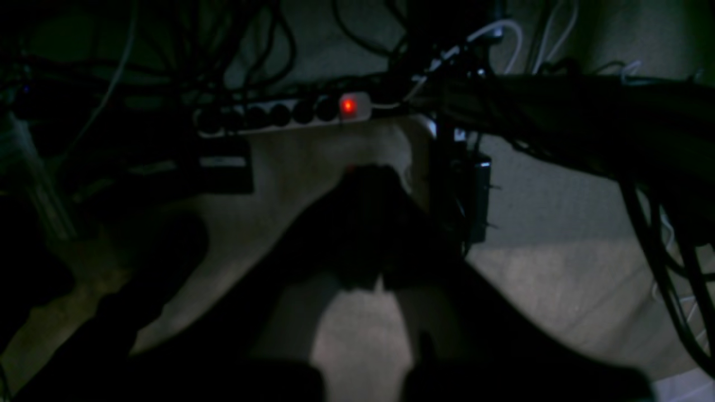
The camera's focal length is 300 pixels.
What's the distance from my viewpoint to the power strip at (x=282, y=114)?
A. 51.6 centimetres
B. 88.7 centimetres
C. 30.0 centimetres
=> A.
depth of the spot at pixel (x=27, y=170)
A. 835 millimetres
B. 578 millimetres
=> B.
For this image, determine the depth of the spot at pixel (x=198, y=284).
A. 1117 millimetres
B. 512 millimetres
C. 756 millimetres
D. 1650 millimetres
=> C.
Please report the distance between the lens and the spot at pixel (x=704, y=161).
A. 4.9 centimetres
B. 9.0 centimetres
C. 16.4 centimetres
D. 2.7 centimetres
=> C.
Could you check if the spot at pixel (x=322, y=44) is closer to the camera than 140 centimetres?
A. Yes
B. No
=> A.
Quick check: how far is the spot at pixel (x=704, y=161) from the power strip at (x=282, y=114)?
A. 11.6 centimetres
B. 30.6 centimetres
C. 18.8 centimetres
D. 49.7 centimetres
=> D.
